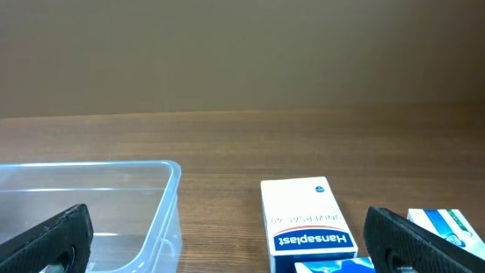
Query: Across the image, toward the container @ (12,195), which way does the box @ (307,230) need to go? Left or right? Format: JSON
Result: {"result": "left"}
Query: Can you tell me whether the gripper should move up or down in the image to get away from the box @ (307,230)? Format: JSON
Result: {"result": "up"}
